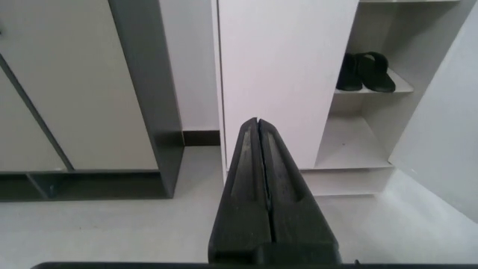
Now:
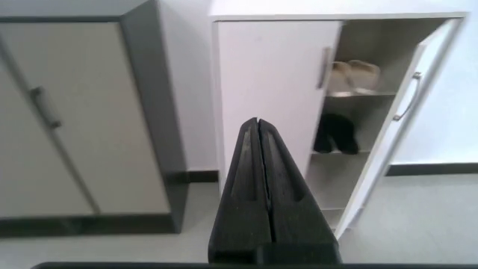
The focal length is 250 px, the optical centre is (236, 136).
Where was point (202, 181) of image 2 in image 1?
[199, 144]
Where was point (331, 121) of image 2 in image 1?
[358, 59]
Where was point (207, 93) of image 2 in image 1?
[204, 25]
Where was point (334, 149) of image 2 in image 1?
[364, 87]
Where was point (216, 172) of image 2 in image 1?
[218, 132]
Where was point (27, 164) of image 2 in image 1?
out of view
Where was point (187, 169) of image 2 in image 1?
[182, 128]
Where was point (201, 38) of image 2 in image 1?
out of view
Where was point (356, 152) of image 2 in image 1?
[392, 91]
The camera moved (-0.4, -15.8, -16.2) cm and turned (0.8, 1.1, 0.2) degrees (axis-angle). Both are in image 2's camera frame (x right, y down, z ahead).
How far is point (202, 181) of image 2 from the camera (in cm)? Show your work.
Match in image 1: (199, 144)
Lens distortion: small
Without the rotation = (199, 144) rotated by (-0.8, -1.1, -0.2) degrees = (194, 148)
Shift in y = 148 − 181 = -33 px
Pixels from centre = 148 − 136 = 12 px
Depth = (focal length × move down − pixels from centre × move ahead) / shift = (250 × (-15.8) − 12 × (-16.2)) / (-33) = (-3950 − (-194.4)) / (-33) = -3755.6 / (-33) = 113.8 cm
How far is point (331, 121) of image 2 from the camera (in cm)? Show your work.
Match in image 1: (358, 59)
Lens distortion: small
Without the rotation = (358, 59) rotated by (-0.8, -1.1, -0.2) degrees = (351, 63)
Shift in y = 63 − 121 = -58 px
Pixels from centre = 63 − 136 = -73 px
Depth = (focal length × move down − pixels from centre × move ahead) / shift = (250 × (-15.8) − (-73) × (-16.2)) / (-58) = (-3950 − 1182.6) / (-58) = -5132.6 / (-58) = 88.5 cm
